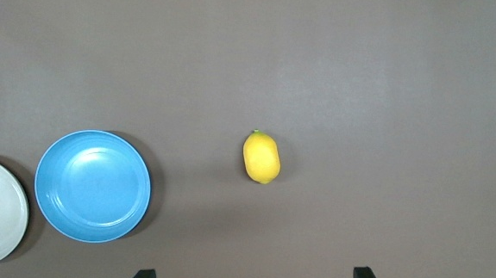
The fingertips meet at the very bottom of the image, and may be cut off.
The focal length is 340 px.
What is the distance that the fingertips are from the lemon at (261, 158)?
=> About 38.3 cm.
